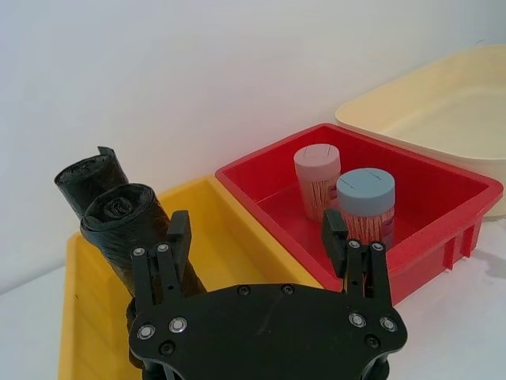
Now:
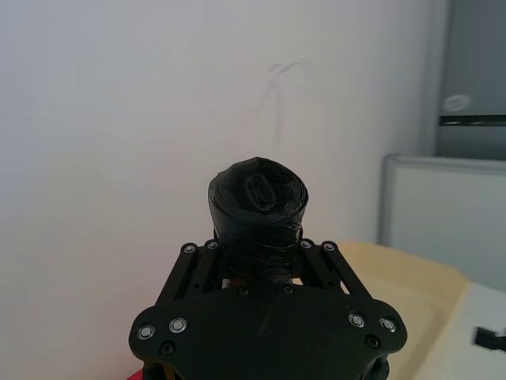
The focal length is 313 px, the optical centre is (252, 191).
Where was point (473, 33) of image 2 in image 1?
out of view
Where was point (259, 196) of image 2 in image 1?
moved
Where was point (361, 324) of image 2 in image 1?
on the gripper
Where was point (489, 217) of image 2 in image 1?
out of view
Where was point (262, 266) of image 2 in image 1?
moved
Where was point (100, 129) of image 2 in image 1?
out of view
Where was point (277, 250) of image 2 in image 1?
moved
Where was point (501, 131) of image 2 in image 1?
out of view
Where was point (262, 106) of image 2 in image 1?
out of view
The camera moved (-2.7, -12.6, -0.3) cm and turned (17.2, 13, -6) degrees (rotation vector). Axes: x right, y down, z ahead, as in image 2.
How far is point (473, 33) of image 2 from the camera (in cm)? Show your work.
Same point in image 1: out of view, so can't triangulate
Depth by eye ≈ 83.0 cm
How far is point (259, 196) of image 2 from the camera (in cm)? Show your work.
Same point in image 1: it moved, so can't triangulate
Depth by eye ≈ 14.1 cm
